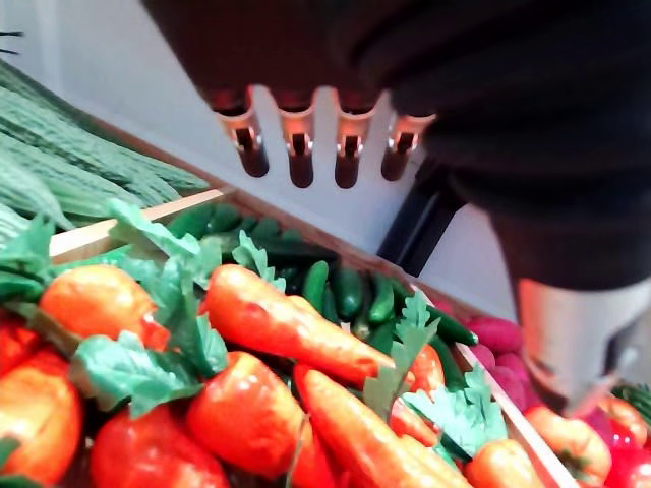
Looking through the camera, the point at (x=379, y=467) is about 10 cm away.
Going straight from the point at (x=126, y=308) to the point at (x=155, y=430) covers 5 cm.
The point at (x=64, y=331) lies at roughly 12 cm from the camera.
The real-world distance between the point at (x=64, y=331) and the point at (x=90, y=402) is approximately 3 cm.
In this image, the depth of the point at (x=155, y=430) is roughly 11 cm.
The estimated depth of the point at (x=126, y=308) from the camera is 13 cm.
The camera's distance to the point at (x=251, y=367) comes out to 11 cm.
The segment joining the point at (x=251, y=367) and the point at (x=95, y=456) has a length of 6 cm.
